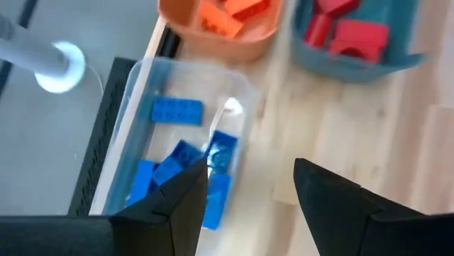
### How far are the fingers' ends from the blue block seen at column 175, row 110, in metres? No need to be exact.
approx. 0.21 metres

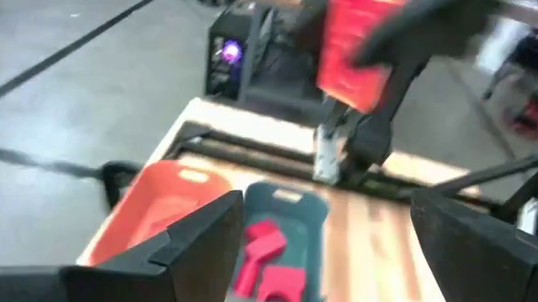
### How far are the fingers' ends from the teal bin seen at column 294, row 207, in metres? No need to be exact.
approx. 0.45 metres

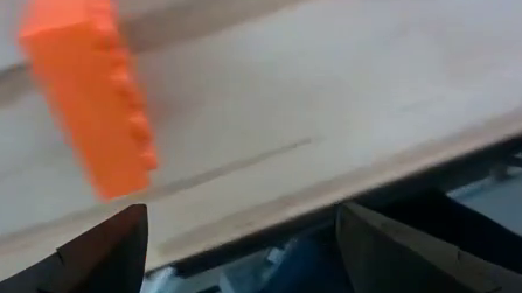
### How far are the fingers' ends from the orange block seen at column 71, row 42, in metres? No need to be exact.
approx. 0.07 metres

